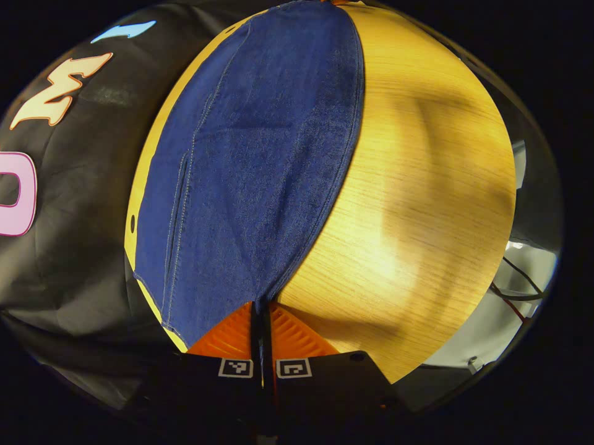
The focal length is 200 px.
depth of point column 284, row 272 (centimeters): 13.1
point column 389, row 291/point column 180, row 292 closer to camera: point column 389, row 291
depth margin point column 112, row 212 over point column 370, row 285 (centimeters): 34.1
